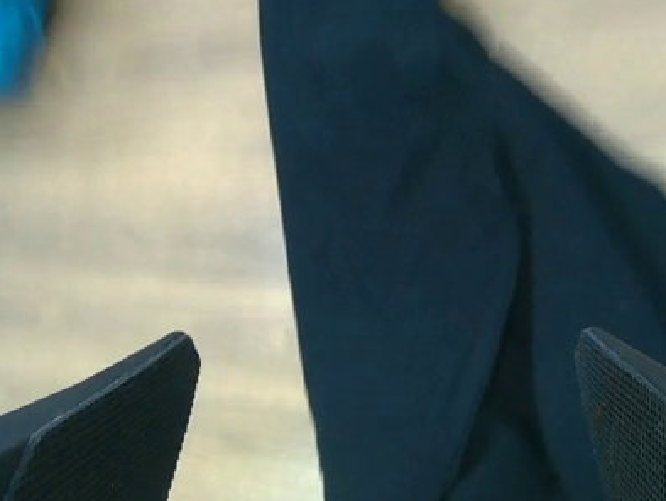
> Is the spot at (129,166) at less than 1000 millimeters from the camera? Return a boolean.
true
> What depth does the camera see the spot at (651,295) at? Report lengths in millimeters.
about 298 millimeters
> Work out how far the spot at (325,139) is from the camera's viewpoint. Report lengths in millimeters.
about 450 millimeters
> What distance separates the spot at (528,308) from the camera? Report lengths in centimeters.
about 34.3 centimeters
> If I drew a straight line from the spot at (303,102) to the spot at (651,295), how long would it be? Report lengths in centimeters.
about 26.7 centimeters
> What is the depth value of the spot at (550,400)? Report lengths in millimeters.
about 324 millimeters
